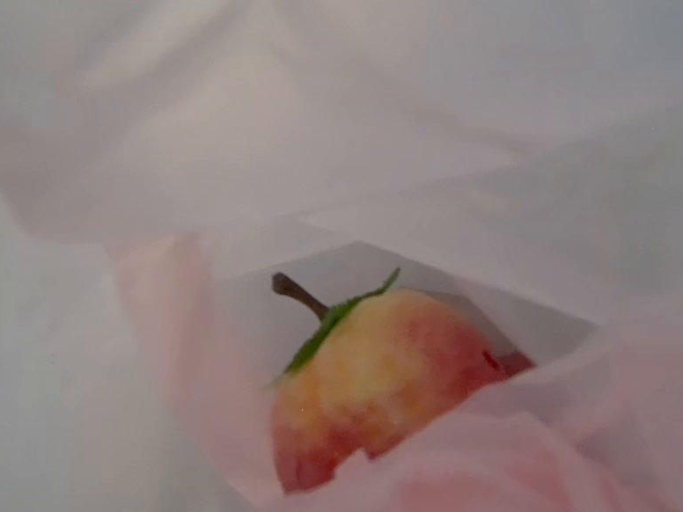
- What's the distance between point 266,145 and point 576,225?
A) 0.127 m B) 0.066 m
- A
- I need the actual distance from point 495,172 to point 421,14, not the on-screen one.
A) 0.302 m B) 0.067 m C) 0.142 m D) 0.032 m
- B
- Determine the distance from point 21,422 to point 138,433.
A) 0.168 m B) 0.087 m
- B
